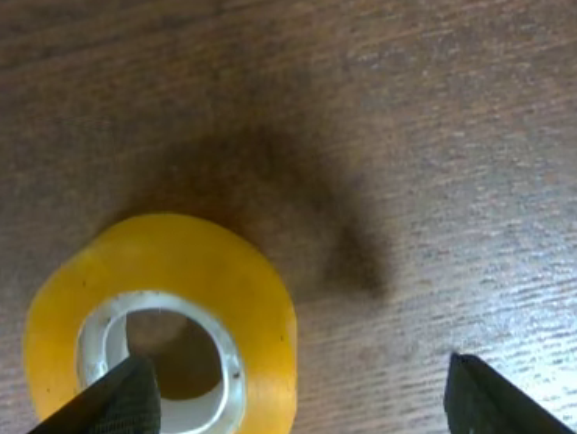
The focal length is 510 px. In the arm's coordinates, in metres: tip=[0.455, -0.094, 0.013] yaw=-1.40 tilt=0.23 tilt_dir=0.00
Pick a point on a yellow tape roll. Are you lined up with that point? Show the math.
Yellow tape roll: at (173, 256)
Going straight down, the gripper lands at: (304, 358)
Offset right in the image ≈ -0.024 m
Offset up in the image ≈ 0.023 m
Image right, in the arm's axes = (cos(yaw), sin(yaw)) = (cos(-1.40), sin(-1.40)) = (0.170, -0.985)
Image up, in the arm's axes = (-sin(yaw), cos(yaw)) = (0.985, 0.170)
Move = offset right * image right + offset up * image up = -0.024 * (0.170, -0.985) + 0.023 * (0.985, 0.170) = (0.019, 0.028) m
Goal = tip + move = (0.455, -0.094) + (0.019, 0.028) = (0.474, -0.066) m
Distance to move = sqrt(0.019^2 + 0.028^2) = 0.034 m
Lined up (within 0.02 m)? 0.034 >= 0.02, so no
